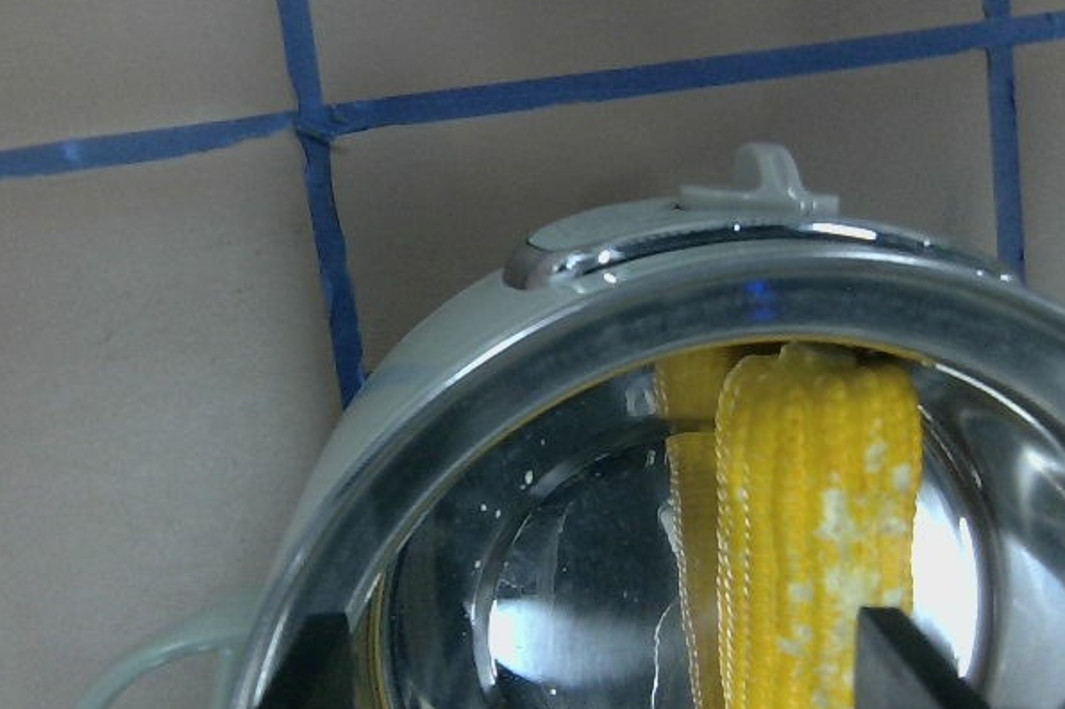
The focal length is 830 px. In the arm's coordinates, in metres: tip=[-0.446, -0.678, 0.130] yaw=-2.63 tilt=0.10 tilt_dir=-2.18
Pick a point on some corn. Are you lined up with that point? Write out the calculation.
Corn: at (819, 427)
Where the gripper would land: (546, 493)
Error right in the picture ~ 0.060 m
Error up in the picture ~ 0.032 m
Picture right, in the arm's axes = (cos(yaw), sin(yaw)) = (cos(-2.63), sin(-2.63)) = (-0.872, -0.490)
Picture up, in the arm's axes = (-sin(yaw), cos(yaw)) = (0.490, -0.872)
Move = error right * picture right + error up * picture up = 0.060 * (-0.872, -0.490) + 0.032 * (0.490, -0.872) = (-0.037, -0.057) m
Goal = tip + move = (-0.446, -0.678) + (-0.037, -0.057) = (-0.483, -0.735) m
Length of the move = sqrt((-0.037)**2 + (-0.057)**2) = 0.068 m
Lined up (within 0.02 m)? 0.068 >= 0.02, so no
